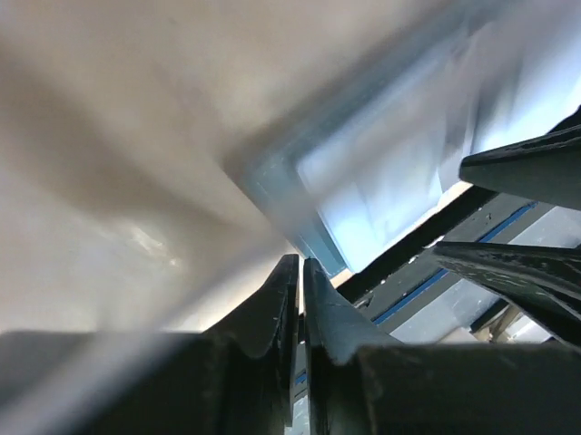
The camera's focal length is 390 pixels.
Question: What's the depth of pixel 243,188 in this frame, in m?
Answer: 0.116 metres

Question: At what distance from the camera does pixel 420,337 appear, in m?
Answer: 0.455 metres

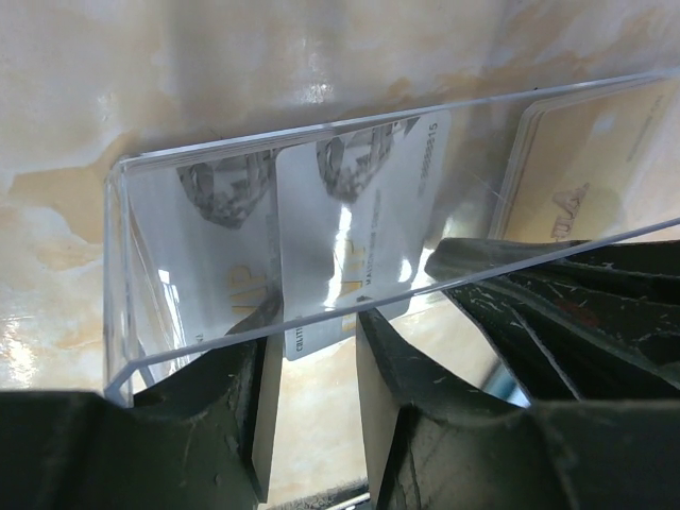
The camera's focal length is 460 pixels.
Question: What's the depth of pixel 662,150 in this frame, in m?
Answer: 0.189 metres

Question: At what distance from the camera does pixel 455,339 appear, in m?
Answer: 0.231 metres

